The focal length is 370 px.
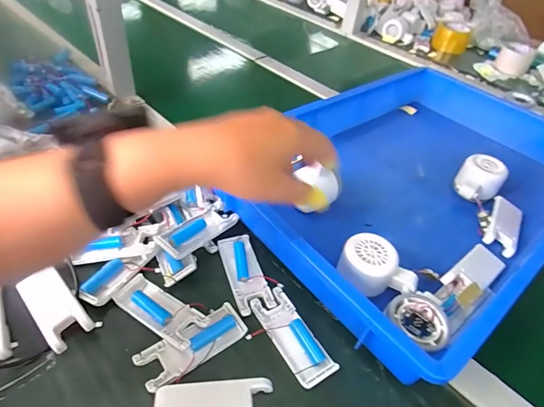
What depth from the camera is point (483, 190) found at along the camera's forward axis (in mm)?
530

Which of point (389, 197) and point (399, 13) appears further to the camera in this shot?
point (399, 13)

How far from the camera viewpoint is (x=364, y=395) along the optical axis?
34.9cm

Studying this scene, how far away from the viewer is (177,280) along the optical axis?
0.407m

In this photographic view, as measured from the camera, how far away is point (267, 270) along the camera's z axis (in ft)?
1.445

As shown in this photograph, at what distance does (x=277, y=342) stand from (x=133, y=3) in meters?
0.981

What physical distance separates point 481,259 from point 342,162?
0.237m

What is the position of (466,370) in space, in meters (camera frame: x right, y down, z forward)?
(0.195, 0.168, 0.368)

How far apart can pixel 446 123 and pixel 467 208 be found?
0.816 feet

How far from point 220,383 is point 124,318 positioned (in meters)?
0.126

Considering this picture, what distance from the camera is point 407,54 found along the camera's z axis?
3.188 feet

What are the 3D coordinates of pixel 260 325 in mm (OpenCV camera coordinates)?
(-13, 128, 385)

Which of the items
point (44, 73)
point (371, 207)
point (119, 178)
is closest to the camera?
point (119, 178)

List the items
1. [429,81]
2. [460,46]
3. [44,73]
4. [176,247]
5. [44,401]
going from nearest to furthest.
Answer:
[44,401] < [176,247] < [44,73] < [429,81] < [460,46]

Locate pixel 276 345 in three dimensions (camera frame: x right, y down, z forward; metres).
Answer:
(0.005, 0.145, 0.373)

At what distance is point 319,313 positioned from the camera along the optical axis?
0.409 meters

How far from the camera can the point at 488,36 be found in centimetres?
101.9

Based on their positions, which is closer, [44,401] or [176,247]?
[44,401]

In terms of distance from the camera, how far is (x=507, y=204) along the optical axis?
1.732 feet

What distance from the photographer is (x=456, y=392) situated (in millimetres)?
360

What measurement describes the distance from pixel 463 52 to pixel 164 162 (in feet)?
3.414

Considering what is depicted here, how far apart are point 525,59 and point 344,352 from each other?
3.018ft

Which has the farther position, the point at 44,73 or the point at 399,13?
the point at 399,13
